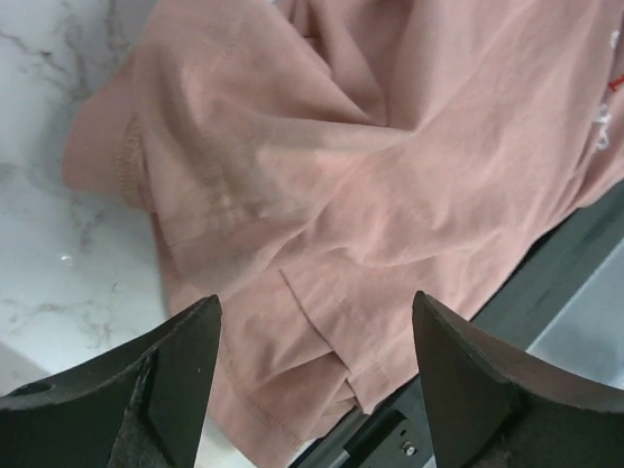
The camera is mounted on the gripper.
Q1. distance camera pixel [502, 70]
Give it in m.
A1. About 0.268 metres

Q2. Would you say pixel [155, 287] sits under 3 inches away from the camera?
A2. No

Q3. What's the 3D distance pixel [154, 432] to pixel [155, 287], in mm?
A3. About 110 millimetres

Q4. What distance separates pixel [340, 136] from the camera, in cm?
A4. About 14.8 centimetres

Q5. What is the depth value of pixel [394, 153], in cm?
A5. About 23.3 centimetres

